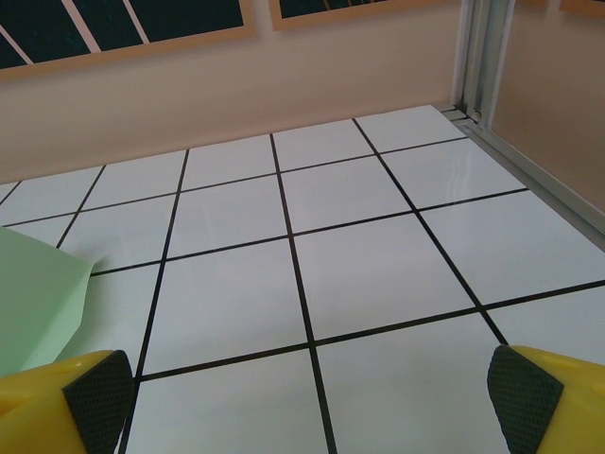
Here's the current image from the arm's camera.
Prompt: What's the distance to the spot at pixel <137, 379> from the camera position? Measure in inches.
Response: 8.2

Prompt: What's the distance to the plane at <37, 298> from the camera position? Measure in inches.
Response: 9.7

Prompt: What's the distance to the spot at pixel <78, 430> from the camera position? Measure in inches.
Response: 2.9

Prompt: What's the distance to the spot at pixel <312, 344> from the camera position? Measure in inches.
Response: 8.3

Prompt: What's the distance to the spot at pixel <441, 363> from the camera position? Measure in inches.
Response: 7.6

